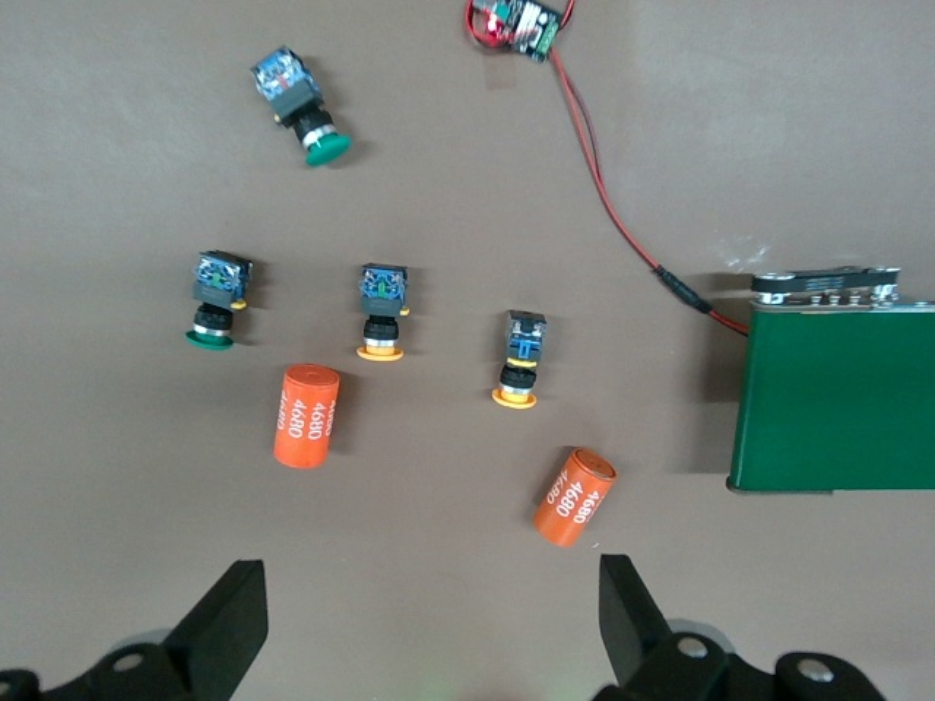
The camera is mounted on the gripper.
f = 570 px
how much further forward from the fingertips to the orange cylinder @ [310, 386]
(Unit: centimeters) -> 30.6 cm
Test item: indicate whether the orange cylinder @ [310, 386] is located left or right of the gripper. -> left
